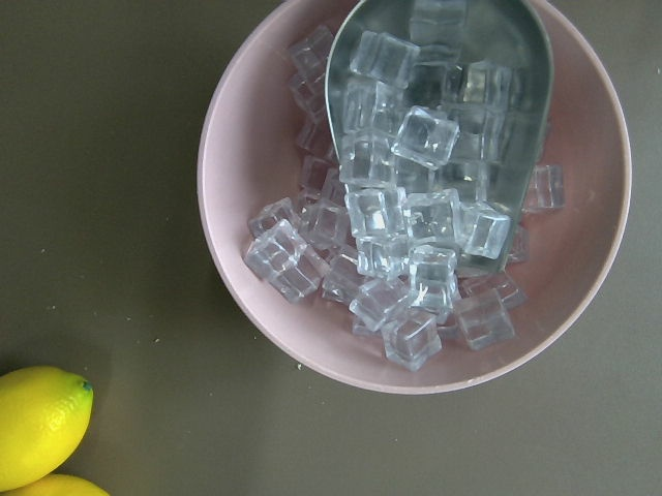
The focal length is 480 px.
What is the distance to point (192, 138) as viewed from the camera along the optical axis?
12.43 inches

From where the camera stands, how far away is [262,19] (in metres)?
0.31

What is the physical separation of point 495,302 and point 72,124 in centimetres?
28.8

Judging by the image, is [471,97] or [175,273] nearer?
[471,97]

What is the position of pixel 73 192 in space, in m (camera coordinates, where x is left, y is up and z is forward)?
(0.173, 0.036, 0.320)

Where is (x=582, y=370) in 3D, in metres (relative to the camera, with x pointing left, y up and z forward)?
(-0.170, -0.084, 0.321)

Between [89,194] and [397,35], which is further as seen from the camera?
[89,194]

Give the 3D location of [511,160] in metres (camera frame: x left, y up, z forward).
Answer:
(-0.085, 0.040, 0.224)

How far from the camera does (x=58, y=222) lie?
1.055ft

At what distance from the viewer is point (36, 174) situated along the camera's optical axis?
320 mm

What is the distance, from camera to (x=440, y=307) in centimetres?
23.1

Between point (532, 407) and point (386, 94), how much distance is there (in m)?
0.23

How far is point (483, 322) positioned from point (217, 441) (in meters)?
0.20

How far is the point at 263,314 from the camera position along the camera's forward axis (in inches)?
9.15

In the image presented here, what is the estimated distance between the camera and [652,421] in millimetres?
322

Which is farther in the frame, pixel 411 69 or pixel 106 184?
pixel 106 184

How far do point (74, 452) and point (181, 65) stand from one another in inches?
10.74

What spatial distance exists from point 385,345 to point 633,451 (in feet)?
0.69

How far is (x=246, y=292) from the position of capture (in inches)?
9.16

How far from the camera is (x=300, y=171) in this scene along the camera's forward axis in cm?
29.5

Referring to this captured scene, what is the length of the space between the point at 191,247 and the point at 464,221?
0.18 m
